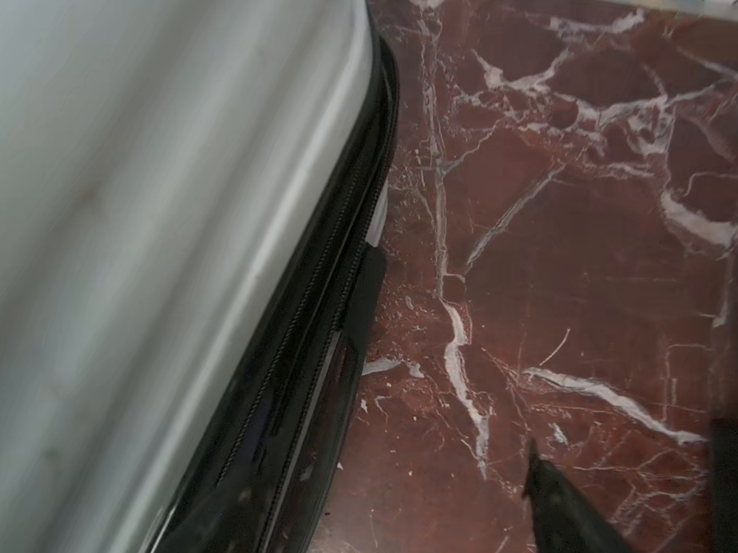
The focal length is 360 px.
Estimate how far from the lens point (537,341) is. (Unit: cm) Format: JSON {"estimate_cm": 26.1}
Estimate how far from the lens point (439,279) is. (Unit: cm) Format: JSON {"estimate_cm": 27.6}
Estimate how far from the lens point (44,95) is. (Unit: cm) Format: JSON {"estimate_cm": 6.4}
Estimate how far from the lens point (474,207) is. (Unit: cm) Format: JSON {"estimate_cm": 28.6}
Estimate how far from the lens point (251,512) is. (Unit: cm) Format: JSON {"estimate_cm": 8.6}
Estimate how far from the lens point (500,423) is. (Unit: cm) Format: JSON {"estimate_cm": 25.1}
